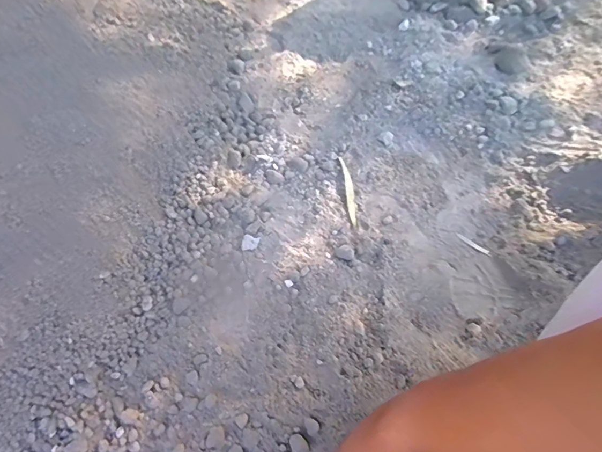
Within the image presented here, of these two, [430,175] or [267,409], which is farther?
[430,175]

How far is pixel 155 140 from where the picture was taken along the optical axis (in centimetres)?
73.4

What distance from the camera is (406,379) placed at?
0.62 metres

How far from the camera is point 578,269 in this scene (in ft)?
2.40

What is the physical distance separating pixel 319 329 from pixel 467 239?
0.36 m

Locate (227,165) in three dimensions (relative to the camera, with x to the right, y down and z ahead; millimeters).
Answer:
(-151, -118, 791)

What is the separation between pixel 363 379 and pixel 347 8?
99.6cm

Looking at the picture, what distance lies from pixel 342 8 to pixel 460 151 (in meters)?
0.54

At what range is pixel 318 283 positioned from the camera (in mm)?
696

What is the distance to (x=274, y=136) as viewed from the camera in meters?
0.86

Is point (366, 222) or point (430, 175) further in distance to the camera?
point (430, 175)

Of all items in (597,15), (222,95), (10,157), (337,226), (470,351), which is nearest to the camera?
(10,157)

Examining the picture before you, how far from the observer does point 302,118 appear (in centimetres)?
90.2

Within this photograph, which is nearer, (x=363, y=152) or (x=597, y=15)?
(x=363, y=152)

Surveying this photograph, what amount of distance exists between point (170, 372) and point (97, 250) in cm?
23.0

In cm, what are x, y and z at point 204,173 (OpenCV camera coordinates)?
(-19.3, -10.1, 76.5)

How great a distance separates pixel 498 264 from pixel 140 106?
72.5 cm

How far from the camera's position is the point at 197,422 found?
556 mm

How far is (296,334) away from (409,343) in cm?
18.6

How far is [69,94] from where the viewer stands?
0.64 meters

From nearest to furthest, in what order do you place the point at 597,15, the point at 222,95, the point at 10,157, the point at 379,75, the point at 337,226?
1. the point at 10,157
2. the point at 337,226
3. the point at 222,95
4. the point at 379,75
5. the point at 597,15

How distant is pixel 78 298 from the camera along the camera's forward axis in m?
0.56

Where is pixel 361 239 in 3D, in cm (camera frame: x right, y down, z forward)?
(10.9, 3.0, 76.5)
